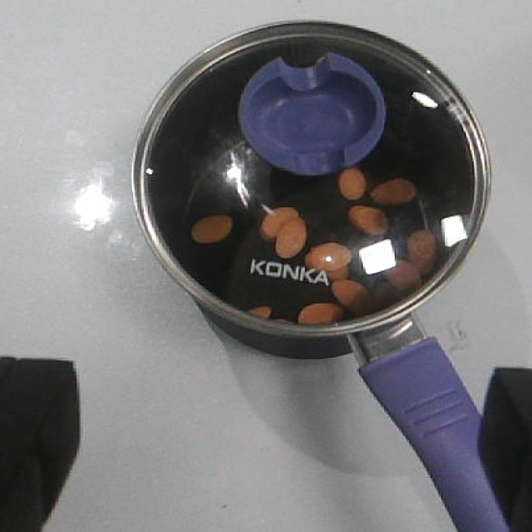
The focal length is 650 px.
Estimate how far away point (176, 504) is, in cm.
34.5
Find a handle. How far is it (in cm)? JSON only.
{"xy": [436, 413], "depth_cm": 26.6}
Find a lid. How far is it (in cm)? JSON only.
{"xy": [199, 169], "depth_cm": 38.7}
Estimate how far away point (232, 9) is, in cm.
46.0
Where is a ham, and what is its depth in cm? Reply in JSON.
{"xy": [333, 256], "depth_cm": 38.0}
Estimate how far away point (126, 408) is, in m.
0.36
